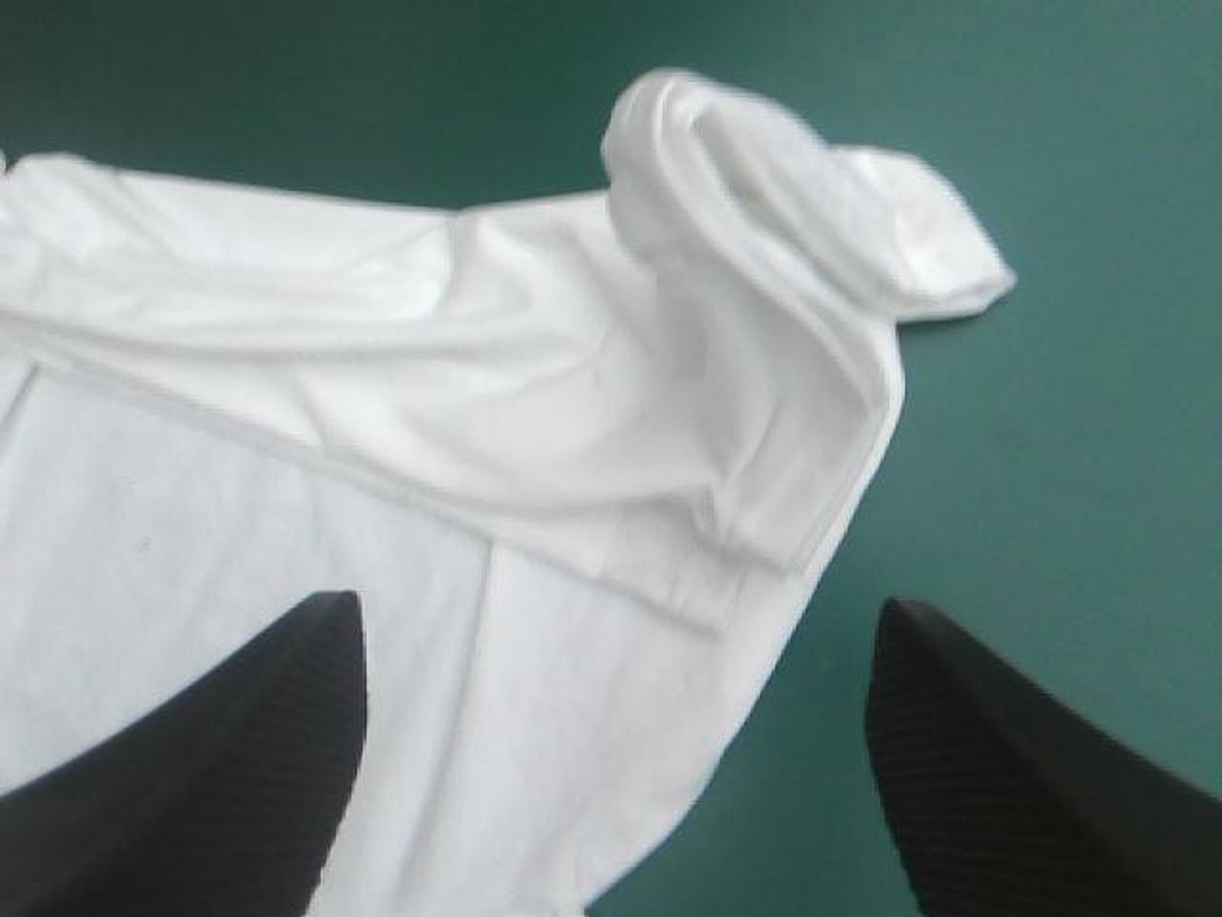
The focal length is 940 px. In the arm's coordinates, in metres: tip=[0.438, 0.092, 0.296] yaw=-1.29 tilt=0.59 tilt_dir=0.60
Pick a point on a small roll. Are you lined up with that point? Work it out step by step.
Small roll: pixel (802, 193)
Where the gripper would land: (730, 624)
Error right in the picture ≈ 0.026 m
Error up in the picture ≈ 0.153 m
Picture right, in the arm's axes = (cos(yaw), sin(yaw)) = (cos(-1.29), sin(-1.29)) = (0.277, -0.961)
Picture up, in the arm's axes = (-sin(yaw), cos(yaw)) = (0.961, 0.277)
Move = error right · picture right + error up · picture up = 0.026 · (0.277, -0.961) + 0.153 · (0.961, 0.277) = (0.154, 0.017) m
Target = tip + move = (0.438, 0.092) + (0.154, 0.017) = (0.592, 0.109) m
Length of the move = √(0.154² + 0.017²) = 0.155 m
Lined up (within 0.02 m)? 0.155 ≥ 0.02, so no
